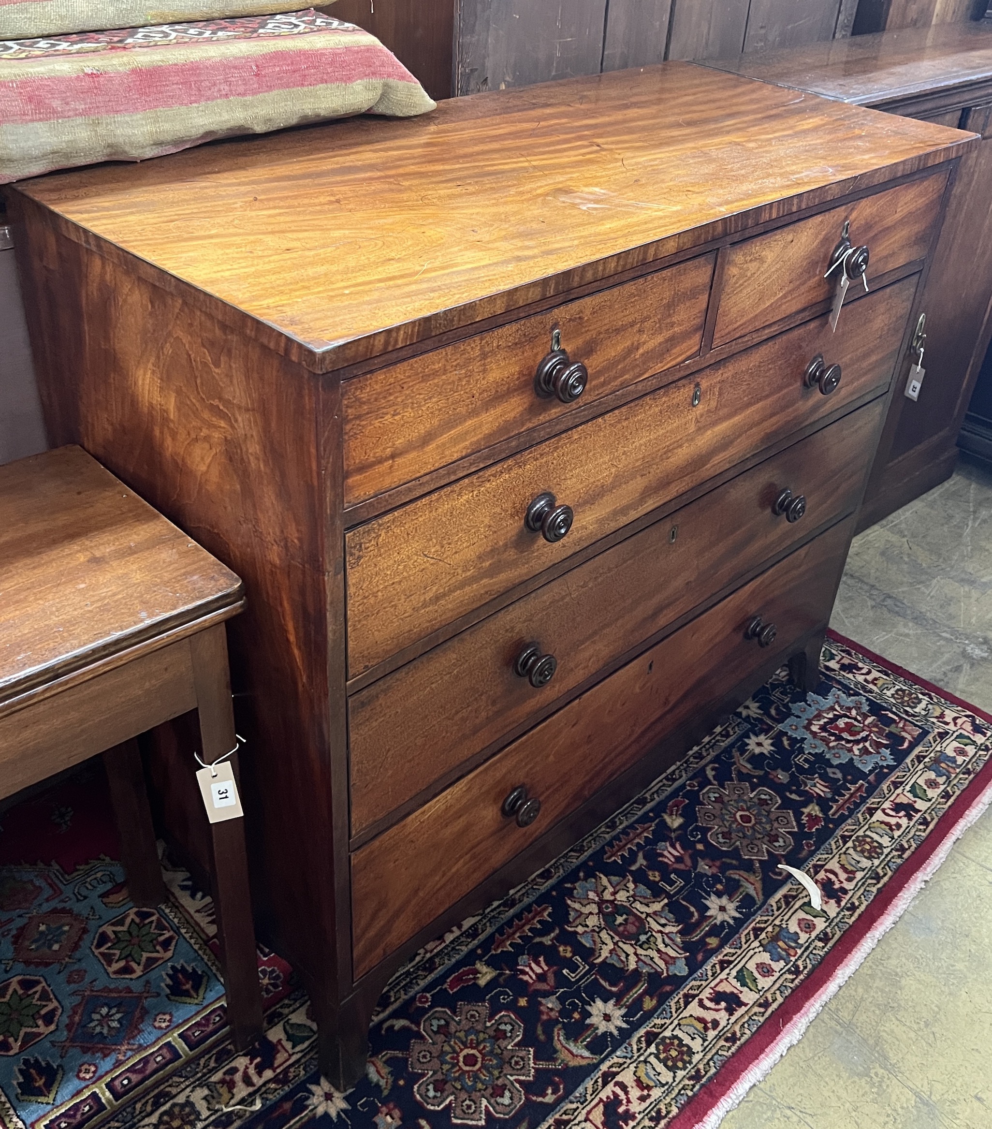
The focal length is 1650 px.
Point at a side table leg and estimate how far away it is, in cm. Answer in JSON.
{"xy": [227, 843], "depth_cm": 211.9}
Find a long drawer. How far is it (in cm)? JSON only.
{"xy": [599, 476], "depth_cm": 217.2}
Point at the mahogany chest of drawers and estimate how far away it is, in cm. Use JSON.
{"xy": [492, 450], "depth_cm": 198.2}
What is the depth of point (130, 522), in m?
2.016
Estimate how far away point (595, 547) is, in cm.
224.4
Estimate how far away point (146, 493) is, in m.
2.101
